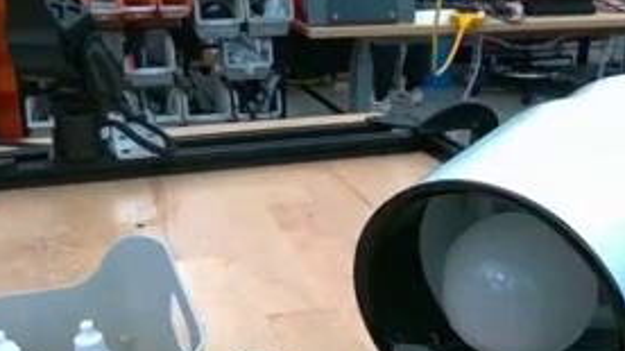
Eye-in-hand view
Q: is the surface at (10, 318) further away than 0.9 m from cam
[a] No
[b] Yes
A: [a] No
